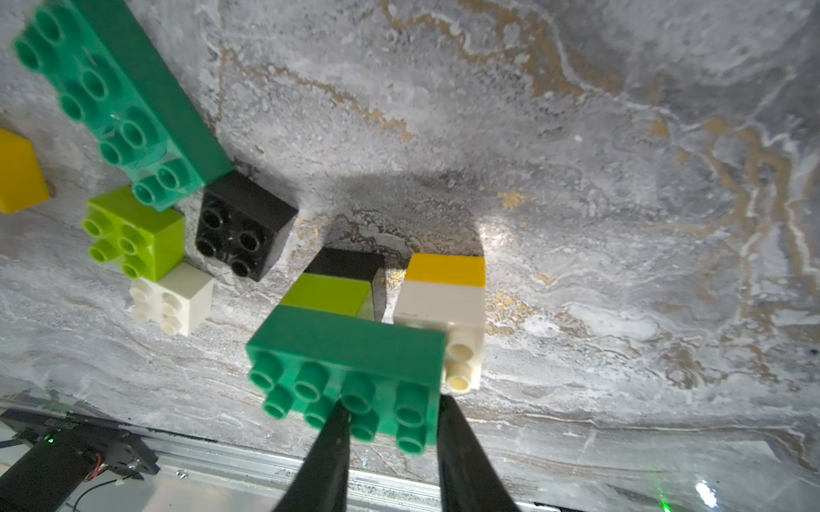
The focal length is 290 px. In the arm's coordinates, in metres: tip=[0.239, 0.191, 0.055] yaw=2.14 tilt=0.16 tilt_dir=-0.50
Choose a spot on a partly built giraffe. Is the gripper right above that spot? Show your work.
Partly built giraffe: pixel (346, 337)
Spot straight below the gripper: (399, 413)
Offset right in the picture ≈ -0.017 m
Offset up in the picture ≈ 0.026 m
Picture right, in the arm's axes = (cos(yaw), sin(yaw)) = (cos(2.14), sin(2.14)) = (-0.539, 0.842)
Picture up, in the arm's axes = (-sin(yaw), cos(yaw)) = (-0.842, -0.539)
Move = offset right · picture right + offset up · picture up = -0.017 · (-0.539, 0.842) + 0.026 · (-0.842, -0.539) = (-0.013, -0.028) m
Target = tip + move = (0.239, 0.191) + (-0.013, -0.028) = (0.226, 0.163) m
Distance to move = √((-0.013)² + (-0.028)²) = 0.031 m
Lined up (within 0.02 m)? 0.031 ≥ 0.02, so no
